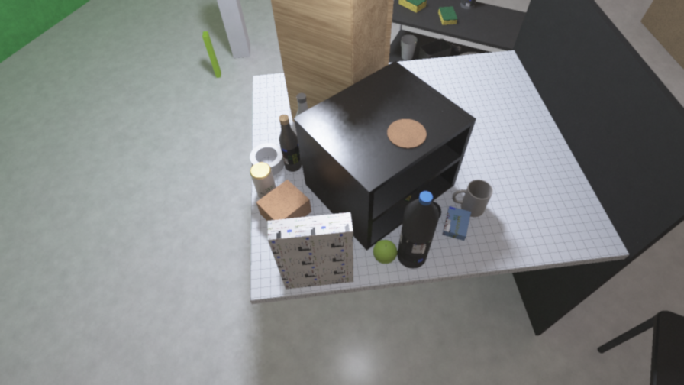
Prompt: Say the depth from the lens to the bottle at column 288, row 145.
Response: approximately 1.32 m

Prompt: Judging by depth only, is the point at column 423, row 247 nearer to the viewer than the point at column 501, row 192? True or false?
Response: true

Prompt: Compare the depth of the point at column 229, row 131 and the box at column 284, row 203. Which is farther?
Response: the point at column 229, row 131

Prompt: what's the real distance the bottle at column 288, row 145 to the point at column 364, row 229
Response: approximately 0.38 m

